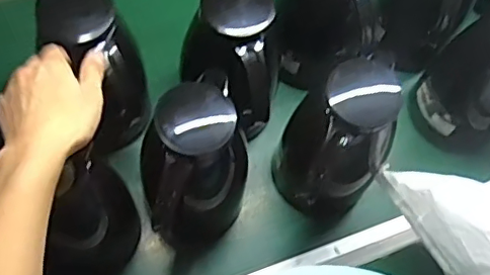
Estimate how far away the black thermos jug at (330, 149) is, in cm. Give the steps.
Opposite edges: (386, 64), (291, 207)
True size ≈ 20.3 cm
Size in the image = √((386 - 291)² + (207 - 64)²) = 172 px
Focal length ≈ 570 px
Depth = focal length × true size / size in the image = 570 × 20.3 / 172 = 67.3 cm
